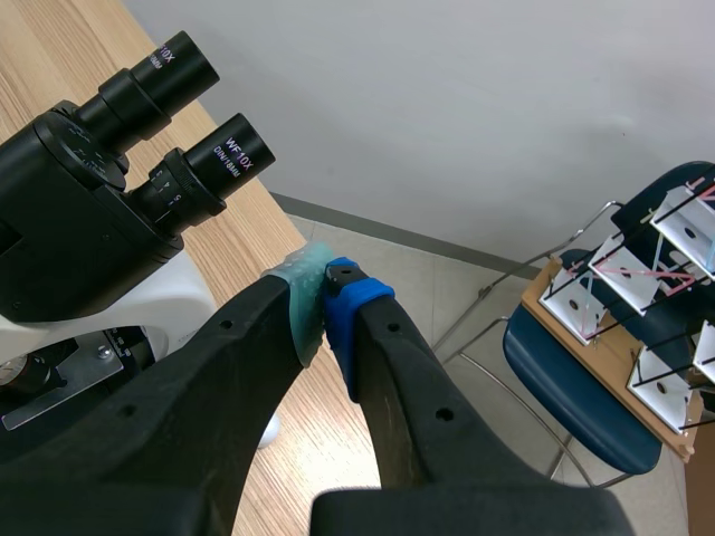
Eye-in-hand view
Prompt: From where this photo was taken, how far away is the blue chair @ (581, 391) in millimeters?
Response: 1006 mm.

Prompt: Depth of the surface at (299, 479) from the viewer in millimeters?
Response: 469 mm.

Prompt: Which is further into the scene, the surface at (77, 28) or the surface at (413, 213)?
Response: The surface at (413, 213).

Prompt: As seen in the photo, which lies farther from the camera: the surface at (189, 331) or the surface at (541, 377)?
Response: The surface at (541, 377).

